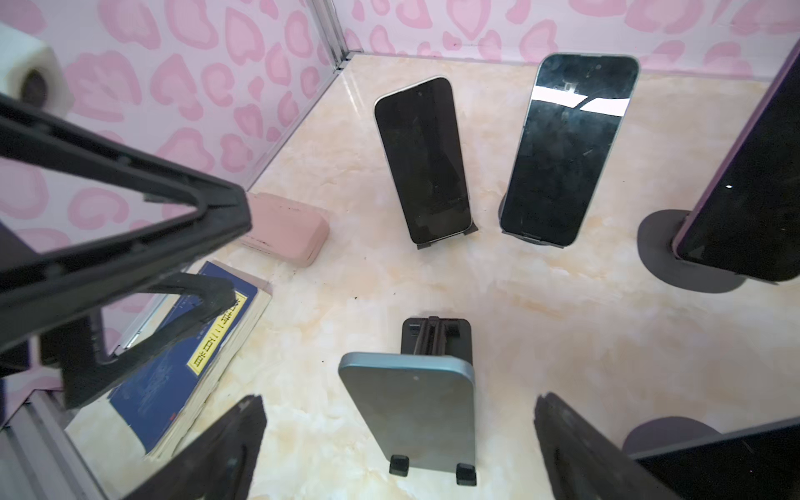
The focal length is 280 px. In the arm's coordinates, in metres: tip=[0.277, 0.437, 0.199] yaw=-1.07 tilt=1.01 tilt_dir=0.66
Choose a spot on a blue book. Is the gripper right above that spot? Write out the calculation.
Blue book: pixel (151, 396)
Spot straight below the gripper: (429, 416)
Offset right in the image ≈ -0.332 m
Offset up in the image ≈ 0.023 m
Image right, in the arm's axes = (cos(yaw), sin(yaw)) = (cos(-1.07), sin(-1.07)) = (0.480, -0.877)
Image up, in the arm's axes = (-sin(yaw), cos(yaw)) = (0.877, 0.480)
Move = offset right * image right + offset up * image up = -0.332 * (0.480, -0.877) + 0.023 * (0.877, 0.480) = (-0.139, 0.302) m
Goal = tip + move = (0.277, 0.437) + (-0.139, 0.302) = (0.138, 0.739) m
Length of the move = sqrt((-0.139)^2 + 0.302^2) = 0.332 m
Lined up (within 0.02 m)? 0.332 >= 0.02, so no
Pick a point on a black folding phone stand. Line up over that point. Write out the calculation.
Black folding phone stand: pixel (693, 276)
Spot straight below the gripper: (429, 416)
Offset right in the image ≈ 0.235 m
Offset up in the image ≈ 0.104 m
Image right, in the arm's axes = (cos(yaw), sin(yaw)) = (cos(-1.07), sin(-1.07)) = (0.480, -0.877)
Image up, in the arm's axes = (-sin(yaw), cos(yaw)) = (0.877, 0.480)
Move = offset right * image right + offset up * image up = 0.235 * (0.480, -0.877) + 0.104 * (0.877, 0.480) = (0.204, -0.156) m
Goal = tip + move = (0.277, 0.437) + (0.204, -0.156) = (0.481, 0.281) m
Length of the move = sqrt(0.204^2 + (-0.156)^2) = 0.257 m
Lined up before the move (within 0.02 m)? 0.257 >= 0.02, so no
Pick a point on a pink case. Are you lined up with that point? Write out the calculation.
Pink case: pixel (290, 230)
Spot straight below the gripper: (429, 416)
Offset right in the image ≈ -0.178 m
Offset up in the image ≈ 0.199 m
Image right, in the arm's axes = (cos(yaw), sin(yaw)) = (cos(-1.07), sin(-1.07)) = (0.480, -0.877)
Image up, in the arm's axes = (-sin(yaw), cos(yaw)) = (0.877, 0.480)
Move = offset right * image right + offset up * image up = -0.178 * (0.480, -0.877) + 0.199 * (0.877, 0.480) = (0.089, 0.252) m
Goal = tip + move = (0.277, 0.437) + (0.089, 0.252) = (0.366, 0.689) m
Length of the move = sqrt(0.089^2 + 0.252^2) = 0.267 m
Lined up (within 0.02 m)? 0.267 >= 0.02, so no
